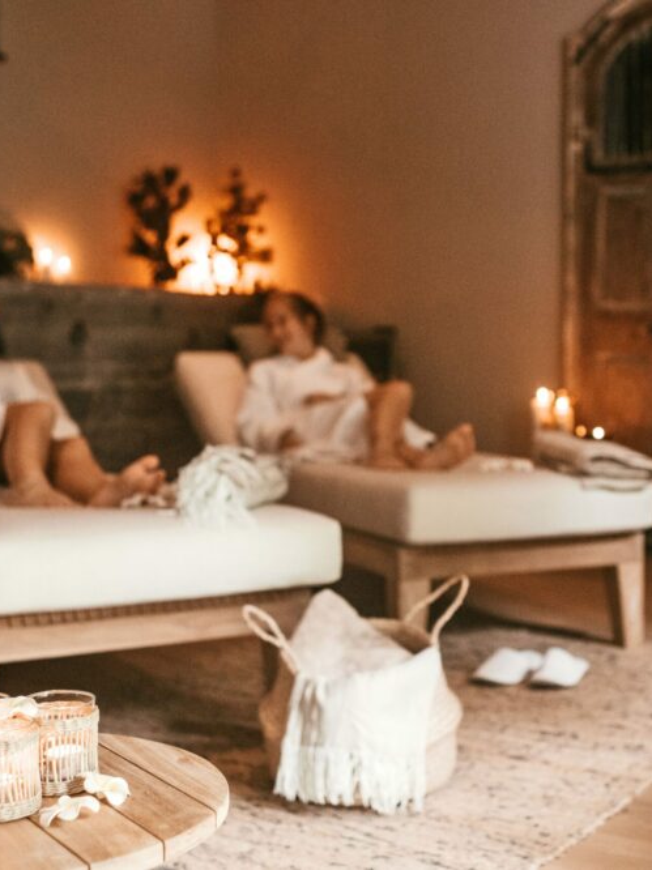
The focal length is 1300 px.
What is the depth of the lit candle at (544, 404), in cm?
545.7
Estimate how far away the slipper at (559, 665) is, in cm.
308.0
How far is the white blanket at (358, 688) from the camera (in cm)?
221.1
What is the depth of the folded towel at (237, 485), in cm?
276.2
